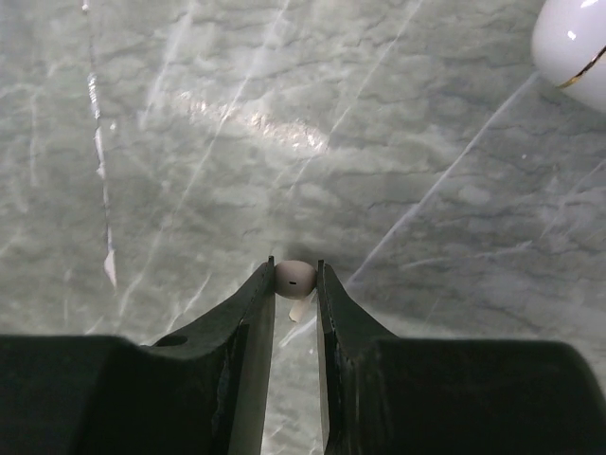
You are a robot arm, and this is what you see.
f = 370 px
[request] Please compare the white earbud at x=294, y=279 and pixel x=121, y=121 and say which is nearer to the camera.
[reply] white earbud at x=294, y=279
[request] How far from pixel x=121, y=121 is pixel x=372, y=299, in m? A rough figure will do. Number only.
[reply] 0.13
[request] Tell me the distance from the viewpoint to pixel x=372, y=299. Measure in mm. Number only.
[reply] 157
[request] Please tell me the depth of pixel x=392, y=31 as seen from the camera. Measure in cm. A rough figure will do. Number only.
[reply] 11
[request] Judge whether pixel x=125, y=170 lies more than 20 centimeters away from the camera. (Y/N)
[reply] N
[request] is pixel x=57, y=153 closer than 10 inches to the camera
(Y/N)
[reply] Y
